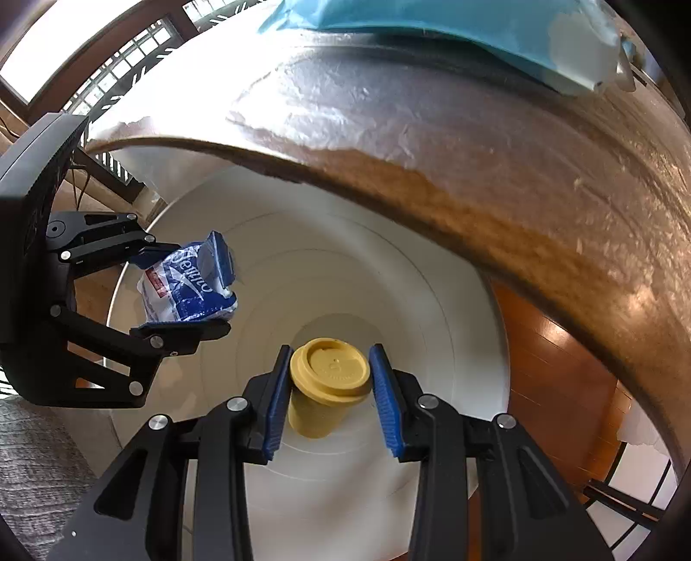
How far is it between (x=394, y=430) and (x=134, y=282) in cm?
21.3

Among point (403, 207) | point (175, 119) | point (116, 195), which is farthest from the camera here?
point (116, 195)

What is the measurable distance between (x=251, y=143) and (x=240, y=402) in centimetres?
8.7

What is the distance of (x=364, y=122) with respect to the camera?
0.070m

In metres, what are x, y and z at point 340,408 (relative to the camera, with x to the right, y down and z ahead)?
(0.003, 0.049, 0.103)

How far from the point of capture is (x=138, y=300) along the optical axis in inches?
6.88

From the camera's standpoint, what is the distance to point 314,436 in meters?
0.122

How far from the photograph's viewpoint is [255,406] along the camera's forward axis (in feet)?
0.256

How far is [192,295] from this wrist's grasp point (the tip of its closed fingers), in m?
0.081

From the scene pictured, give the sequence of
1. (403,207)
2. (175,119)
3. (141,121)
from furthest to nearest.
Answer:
(141,121) → (175,119) → (403,207)

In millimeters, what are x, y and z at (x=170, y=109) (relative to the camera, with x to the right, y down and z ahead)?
(-101, -113, 114)

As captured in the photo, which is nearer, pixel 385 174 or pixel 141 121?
pixel 385 174

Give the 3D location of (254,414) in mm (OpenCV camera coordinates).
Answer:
(-24, 39, 74)

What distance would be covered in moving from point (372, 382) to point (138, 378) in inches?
4.19

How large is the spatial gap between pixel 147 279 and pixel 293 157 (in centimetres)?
10.5

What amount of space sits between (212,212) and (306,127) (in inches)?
5.20

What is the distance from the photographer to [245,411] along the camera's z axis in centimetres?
7.2

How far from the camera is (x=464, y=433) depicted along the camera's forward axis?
0.208 ft

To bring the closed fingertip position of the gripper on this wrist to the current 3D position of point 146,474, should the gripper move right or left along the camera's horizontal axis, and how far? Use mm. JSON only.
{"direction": "left", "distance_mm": 46}

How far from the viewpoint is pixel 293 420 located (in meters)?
0.119

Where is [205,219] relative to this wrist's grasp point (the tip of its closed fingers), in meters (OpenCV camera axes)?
(-0.096, -0.089, 0.050)

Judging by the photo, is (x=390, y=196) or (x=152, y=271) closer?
(x=390, y=196)

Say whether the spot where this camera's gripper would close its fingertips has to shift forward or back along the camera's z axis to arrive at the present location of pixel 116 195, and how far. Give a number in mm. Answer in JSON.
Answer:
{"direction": "forward", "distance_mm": 622}

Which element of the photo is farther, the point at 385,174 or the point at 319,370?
the point at 319,370

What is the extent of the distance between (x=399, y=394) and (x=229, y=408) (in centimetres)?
5.5

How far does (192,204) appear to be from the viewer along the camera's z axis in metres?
0.172

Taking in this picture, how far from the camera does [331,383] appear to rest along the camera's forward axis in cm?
9.8
